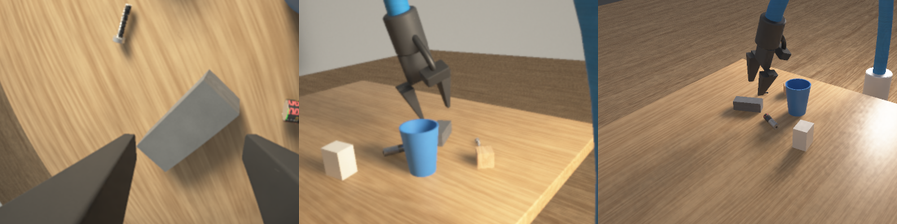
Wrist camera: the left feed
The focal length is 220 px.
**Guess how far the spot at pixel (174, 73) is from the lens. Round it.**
18 cm.

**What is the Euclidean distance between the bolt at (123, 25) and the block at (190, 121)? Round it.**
10 cm.

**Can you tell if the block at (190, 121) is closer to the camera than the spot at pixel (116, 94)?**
Yes.

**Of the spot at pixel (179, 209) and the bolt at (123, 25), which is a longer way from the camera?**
The spot at pixel (179, 209).

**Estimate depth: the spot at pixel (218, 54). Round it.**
16 cm.

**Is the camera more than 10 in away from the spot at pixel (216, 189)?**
No.

